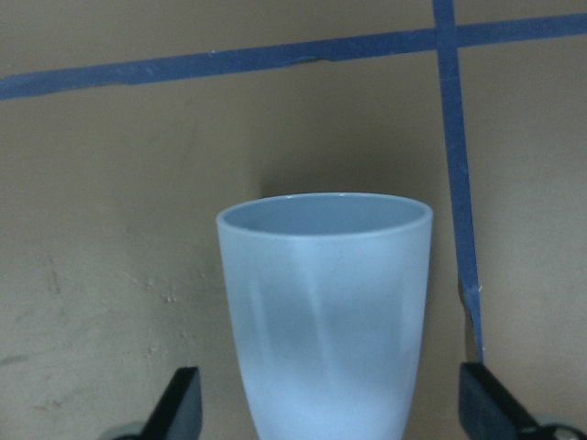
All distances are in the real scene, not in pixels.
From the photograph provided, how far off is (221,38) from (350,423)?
0.16m

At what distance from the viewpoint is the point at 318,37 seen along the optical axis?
19.0 centimetres

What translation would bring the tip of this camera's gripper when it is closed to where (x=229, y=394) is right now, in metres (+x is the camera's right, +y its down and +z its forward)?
(-0.044, 0.027, 0.046)

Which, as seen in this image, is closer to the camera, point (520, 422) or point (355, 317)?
point (520, 422)

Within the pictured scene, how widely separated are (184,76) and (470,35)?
0.13 meters

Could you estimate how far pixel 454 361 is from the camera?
0.22 meters

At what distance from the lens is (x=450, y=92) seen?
19.9 cm

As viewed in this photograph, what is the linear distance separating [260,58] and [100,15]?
70mm

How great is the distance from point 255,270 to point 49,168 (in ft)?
0.37

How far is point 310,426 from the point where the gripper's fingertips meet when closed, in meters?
0.02

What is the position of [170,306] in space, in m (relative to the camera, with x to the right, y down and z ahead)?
(-0.058, 0.040, 0.198)

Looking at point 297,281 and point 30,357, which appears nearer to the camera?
point 297,281

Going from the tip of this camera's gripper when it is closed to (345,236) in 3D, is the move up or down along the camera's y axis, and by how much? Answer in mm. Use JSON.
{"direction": "up", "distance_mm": 53}

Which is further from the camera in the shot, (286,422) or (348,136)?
(348,136)

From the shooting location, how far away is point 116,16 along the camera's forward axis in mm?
181

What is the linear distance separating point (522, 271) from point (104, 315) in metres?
0.20

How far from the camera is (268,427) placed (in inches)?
6.05

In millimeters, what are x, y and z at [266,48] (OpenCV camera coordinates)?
(-13, -76, 188)

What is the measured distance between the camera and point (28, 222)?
0.615 feet

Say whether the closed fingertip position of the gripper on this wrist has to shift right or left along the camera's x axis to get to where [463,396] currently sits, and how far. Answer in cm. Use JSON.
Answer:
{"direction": "right", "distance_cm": 4.4}

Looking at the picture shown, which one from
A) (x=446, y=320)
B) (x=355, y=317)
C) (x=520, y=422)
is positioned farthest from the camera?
(x=446, y=320)

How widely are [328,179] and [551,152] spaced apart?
111 mm

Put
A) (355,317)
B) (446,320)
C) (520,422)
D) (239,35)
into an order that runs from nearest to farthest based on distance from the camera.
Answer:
(520,422)
(355,317)
(239,35)
(446,320)

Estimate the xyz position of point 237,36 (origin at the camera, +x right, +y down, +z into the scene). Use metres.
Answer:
(-0.026, -0.081, 0.187)

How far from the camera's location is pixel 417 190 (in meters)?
0.20

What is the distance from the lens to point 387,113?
19.7 cm

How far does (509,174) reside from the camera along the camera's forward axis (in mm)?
207
